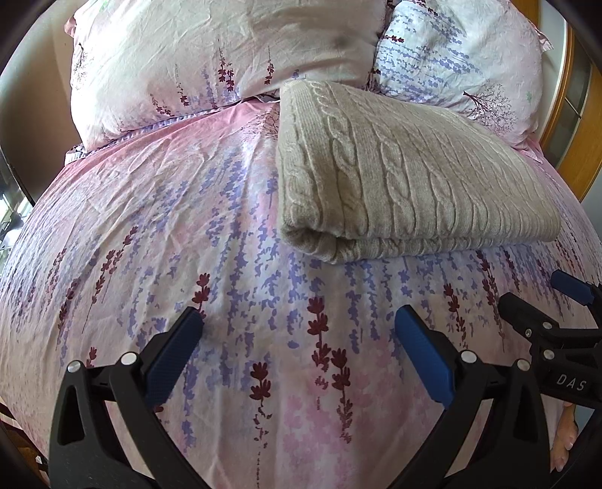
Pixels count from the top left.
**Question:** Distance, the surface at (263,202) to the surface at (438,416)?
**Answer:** 6.9 in

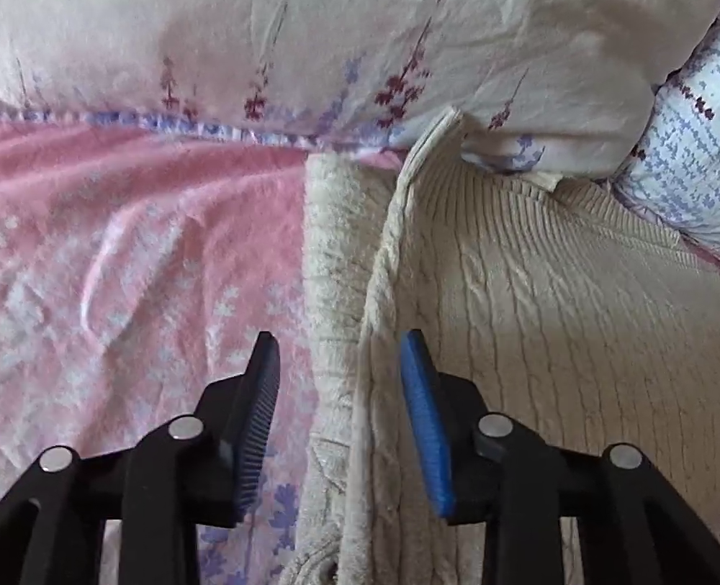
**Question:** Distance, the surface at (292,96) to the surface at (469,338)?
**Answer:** 5.2 in

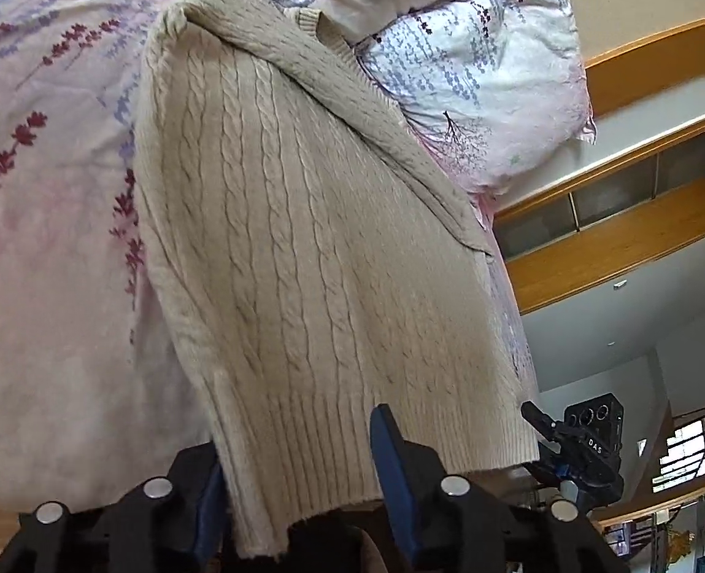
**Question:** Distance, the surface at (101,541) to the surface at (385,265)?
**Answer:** 9.0 in

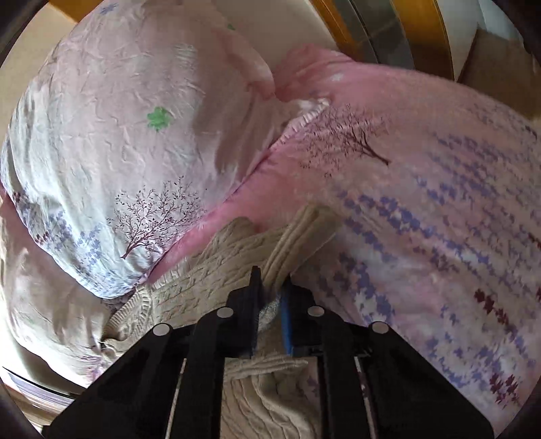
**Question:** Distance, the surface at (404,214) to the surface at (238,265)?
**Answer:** 5.3 in

